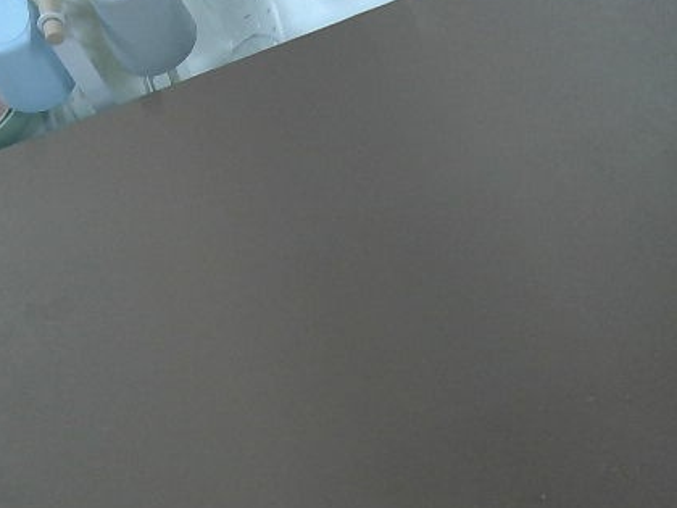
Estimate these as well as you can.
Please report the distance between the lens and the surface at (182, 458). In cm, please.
48.1 centimetres
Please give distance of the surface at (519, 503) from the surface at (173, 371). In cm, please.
23.4 centimetres
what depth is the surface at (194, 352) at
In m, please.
0.506 metres
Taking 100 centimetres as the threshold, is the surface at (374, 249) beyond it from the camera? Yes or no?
no
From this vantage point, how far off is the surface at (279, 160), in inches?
21.7 inches
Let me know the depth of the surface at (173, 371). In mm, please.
502 millimetres
